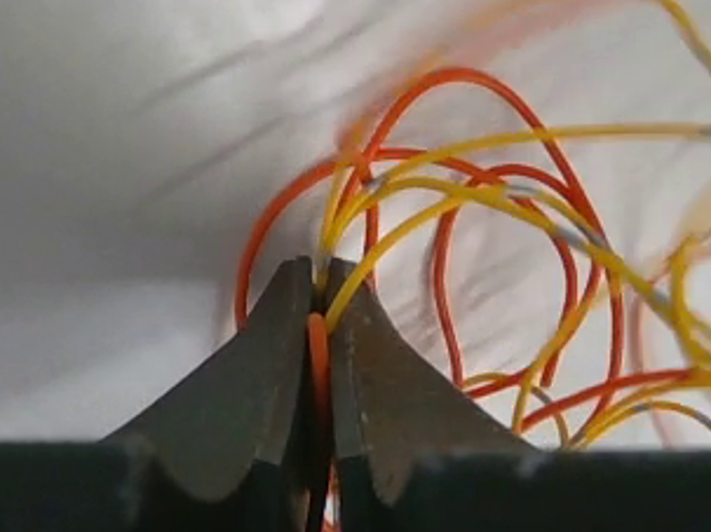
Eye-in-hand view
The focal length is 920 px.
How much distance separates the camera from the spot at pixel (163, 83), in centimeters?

About 13 centimeters from the camera.

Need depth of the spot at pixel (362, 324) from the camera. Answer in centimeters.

The spot at pixel (362, 324) sits about 11 centimeters away.

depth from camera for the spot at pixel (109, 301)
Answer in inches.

The camera is 6 inches from the spot at pixel (109, 301).

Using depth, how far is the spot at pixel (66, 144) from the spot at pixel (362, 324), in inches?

I'd say 2 inches.

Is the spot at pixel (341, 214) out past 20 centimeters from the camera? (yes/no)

no

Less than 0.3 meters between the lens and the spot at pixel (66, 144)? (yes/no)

yes

